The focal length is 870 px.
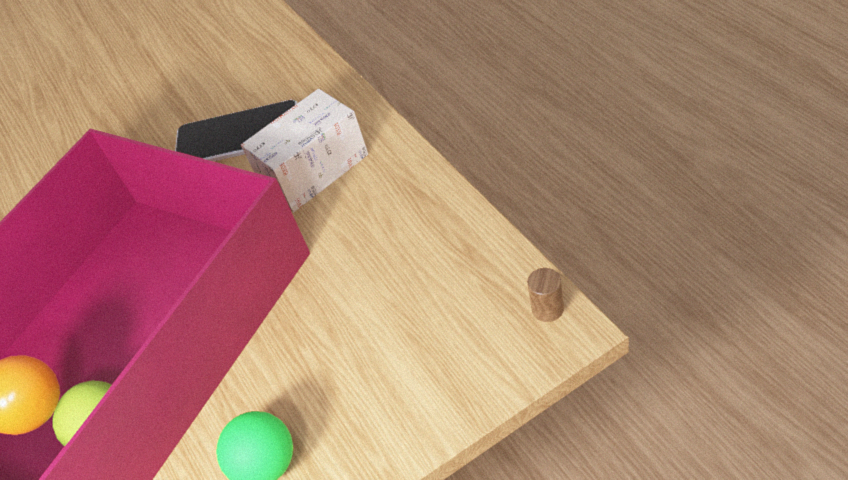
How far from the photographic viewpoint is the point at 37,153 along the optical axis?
115.6 cm

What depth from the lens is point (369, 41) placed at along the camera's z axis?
7.596ft

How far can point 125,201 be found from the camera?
1037mm

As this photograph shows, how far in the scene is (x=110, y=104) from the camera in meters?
1.195

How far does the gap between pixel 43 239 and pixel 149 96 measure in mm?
316

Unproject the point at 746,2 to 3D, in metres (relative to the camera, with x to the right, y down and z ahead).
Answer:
(0.791, -0.582, 2.126)

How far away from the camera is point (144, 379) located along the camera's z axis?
76.2cm

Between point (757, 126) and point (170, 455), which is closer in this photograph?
point (170, 455)

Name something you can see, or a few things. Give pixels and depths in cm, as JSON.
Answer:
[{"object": "cylinder", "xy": [545, 294], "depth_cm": 80.0}, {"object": "ball", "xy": [254, 447], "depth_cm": 73.7}]

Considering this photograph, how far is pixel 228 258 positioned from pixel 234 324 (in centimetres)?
7.5

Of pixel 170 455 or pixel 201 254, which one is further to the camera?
pixel 201 254

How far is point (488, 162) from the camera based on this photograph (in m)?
1.945

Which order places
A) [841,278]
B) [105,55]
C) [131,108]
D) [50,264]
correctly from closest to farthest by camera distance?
[50,264] → [131,108] → [105,55] → [841,278]

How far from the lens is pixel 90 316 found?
94.7cm

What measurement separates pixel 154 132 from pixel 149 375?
46.7 cm

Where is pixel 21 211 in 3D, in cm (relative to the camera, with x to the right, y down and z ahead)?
(-42.3, -3.0, 91.1)

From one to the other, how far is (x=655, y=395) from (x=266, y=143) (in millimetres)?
876

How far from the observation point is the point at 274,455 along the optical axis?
74.3 centimetres
